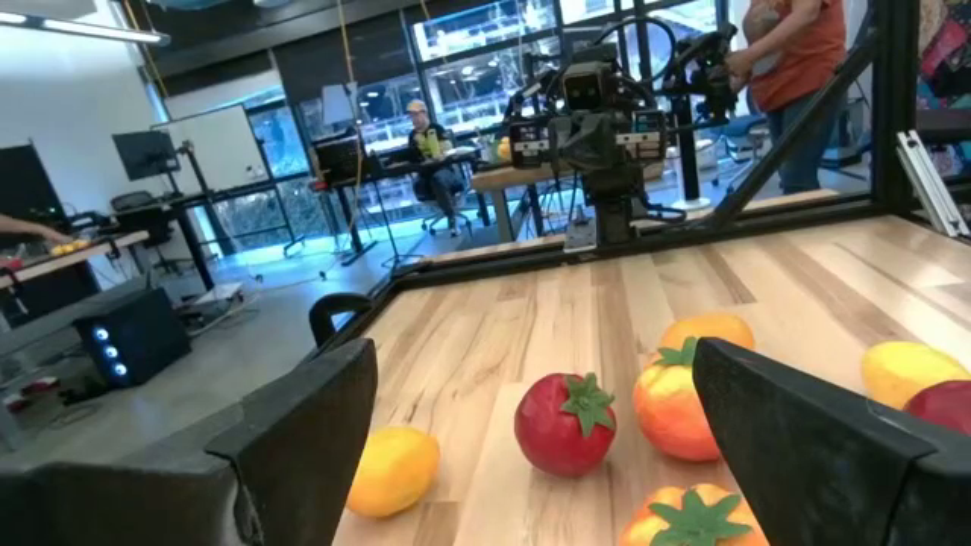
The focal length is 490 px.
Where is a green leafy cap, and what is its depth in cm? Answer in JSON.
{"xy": [587, 402], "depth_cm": 32.2}
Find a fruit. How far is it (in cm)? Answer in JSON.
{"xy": [399, 457], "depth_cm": 33.3}
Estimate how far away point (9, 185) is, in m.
2.909
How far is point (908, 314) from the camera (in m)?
0.427
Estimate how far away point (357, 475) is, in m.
0.326
